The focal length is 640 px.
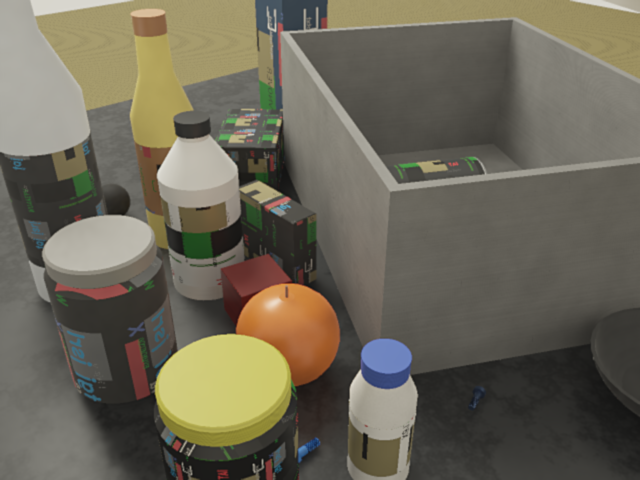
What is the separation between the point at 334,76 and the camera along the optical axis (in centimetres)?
77.4

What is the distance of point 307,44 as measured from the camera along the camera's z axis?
2.447 feet

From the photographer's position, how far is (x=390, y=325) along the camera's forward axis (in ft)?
1.559

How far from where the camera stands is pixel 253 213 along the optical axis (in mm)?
607

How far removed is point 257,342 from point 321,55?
46.7 centimetres

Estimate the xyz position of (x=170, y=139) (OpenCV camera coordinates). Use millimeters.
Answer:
(-141, -94, 597)

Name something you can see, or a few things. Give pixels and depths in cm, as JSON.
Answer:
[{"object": "jar", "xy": [110, 306], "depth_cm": 42.8}, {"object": "bottle", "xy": [382, 413], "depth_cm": 38.1}]

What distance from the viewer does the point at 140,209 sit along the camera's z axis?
2.400 feet

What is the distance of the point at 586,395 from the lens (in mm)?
491

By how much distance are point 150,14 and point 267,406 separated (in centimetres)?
37.8

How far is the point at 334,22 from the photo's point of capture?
4.394 metres

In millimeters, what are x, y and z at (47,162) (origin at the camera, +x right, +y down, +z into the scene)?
(-218, -62, 509)

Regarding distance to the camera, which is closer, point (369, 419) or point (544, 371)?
point (369, 419)

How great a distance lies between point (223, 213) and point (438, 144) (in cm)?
40.8

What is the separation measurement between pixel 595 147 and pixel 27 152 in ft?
1.782

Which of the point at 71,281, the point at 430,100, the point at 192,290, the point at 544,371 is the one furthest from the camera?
the point at 430,100

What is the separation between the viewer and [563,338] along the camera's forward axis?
52.9cm

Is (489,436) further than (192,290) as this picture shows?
No
